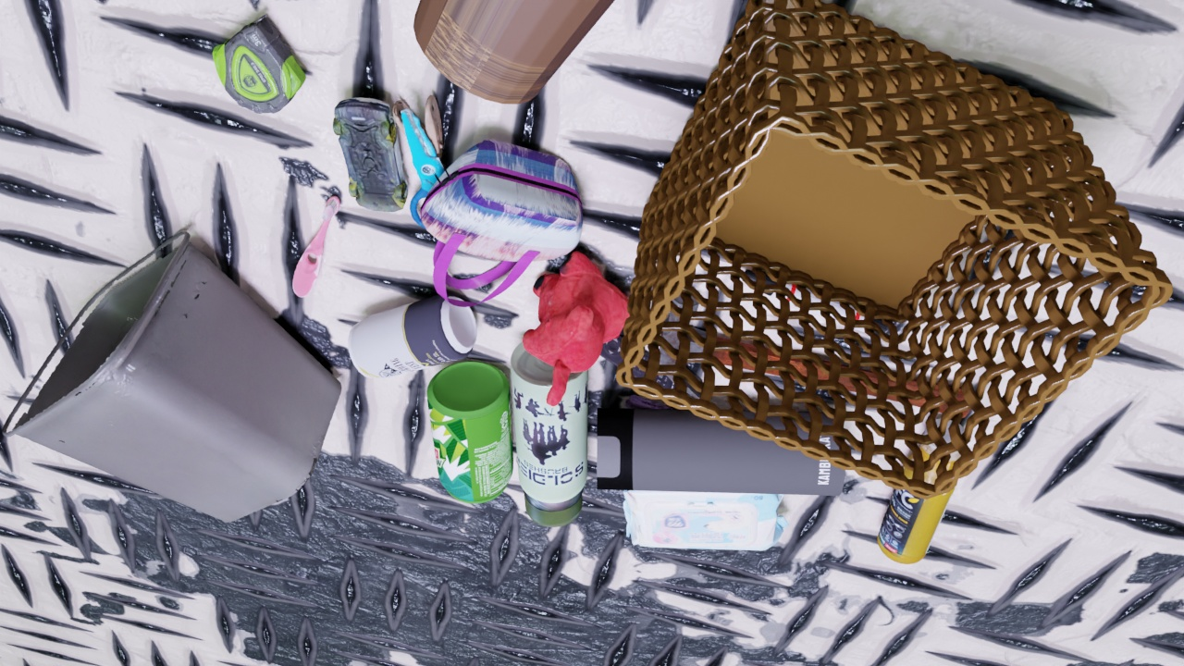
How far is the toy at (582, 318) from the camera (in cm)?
75.7
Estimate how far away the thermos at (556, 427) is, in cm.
88.7
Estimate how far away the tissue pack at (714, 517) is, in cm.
92.4
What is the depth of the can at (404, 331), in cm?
82.5
